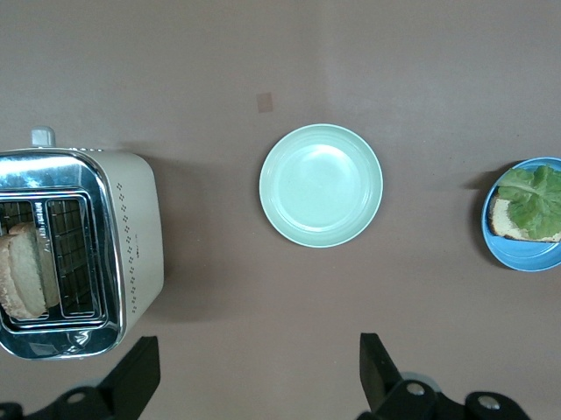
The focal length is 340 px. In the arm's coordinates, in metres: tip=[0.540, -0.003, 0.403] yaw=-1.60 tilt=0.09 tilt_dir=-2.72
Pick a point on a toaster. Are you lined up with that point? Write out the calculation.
Toaster: pixel (131, 227)
Going straight down, the gripper lands at: (267, 211)
Offset right in the picture ≈ -0.170 m
Offset up in the picture ≈ 0.002 m
Picture right, in the arm's axes = (cos(yaw), sin(yaw)) = (cos(-1.60), sin(-1.60)) = (-0.029, -1.000)
Picture up, in the arm's axes = (-sin(yaw), cos(yaw)) = (1.000, -0.029)
Move = offset right × picture right + offset up × picture up = -0.170 × (-0.029, -1.000) + 0.002 × (1.000, -0.029) = (0.007, 0.170) m
Goal = tip + move = (0.540, -0.003) + (0.007, 0.170) = (0.547, 0.167) m
Distance to move = √(0.007² + 0.170²) = 0.170 m
Lined up (within 0.02 m)? 0.170 ≥ 0.02, so no
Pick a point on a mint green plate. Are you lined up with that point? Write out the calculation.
Mint green plate: pixel (322, 185)
Going straight down, the gripper lands at: (267, 211)
Offset right in the picture ≈ 0.092 m
Offset up in the picture ≈ 0.040 m
Picture right, in the arm's axes = (cos(yaw), sin(yaw)) = (cos(-1.60), sin(-1.60)) = (-0.029, -1.000)
Picture up, in the arm's axes = (-sin(yaw), cos(yaw)) = (1.000, -0.029)
Move = offset right × picture right + offset up × picture up = 0.092 × (-0.029, -1.000) + 0.040 × (1.000, -0.029) = (0.037, -0.093) m
Goal = tip + move = (0.540, -0.003) + (0.037, -0.093) = (0.577, -0.096) m
Distance to move = √(0.037² + (-0.093)²) = 0.100 m
Lined up (within 0.02 m)? 0.100 ≥ 0.02, so no
